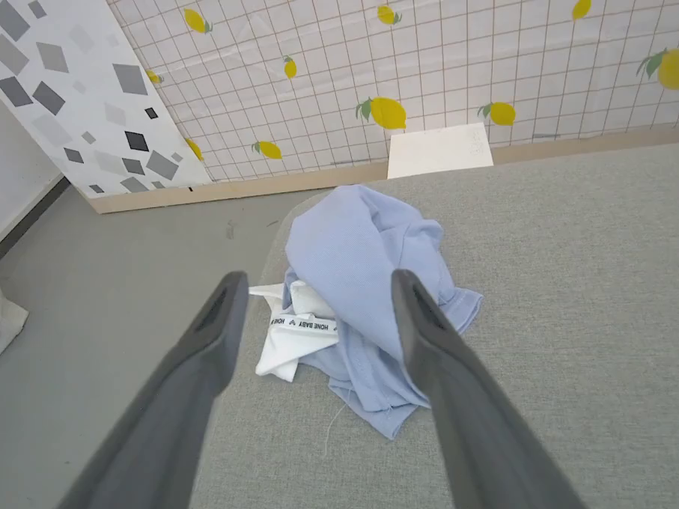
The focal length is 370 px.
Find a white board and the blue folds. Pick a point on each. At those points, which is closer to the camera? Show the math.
White board: at (440, 150), depth ≈ 83.1 cm
Blue folds: at (350, 248), depth ≈ 26.6 cm
Comparison: 26.6 < 83.1
Closer to the camera: blue folds
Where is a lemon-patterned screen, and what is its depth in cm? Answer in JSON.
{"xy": [425, 66], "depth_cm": 79.3}
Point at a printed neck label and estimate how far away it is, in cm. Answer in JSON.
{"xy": [293, 329], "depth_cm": 30.5}
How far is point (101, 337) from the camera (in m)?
0.957
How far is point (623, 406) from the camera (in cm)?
22.4
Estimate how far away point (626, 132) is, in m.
0.810
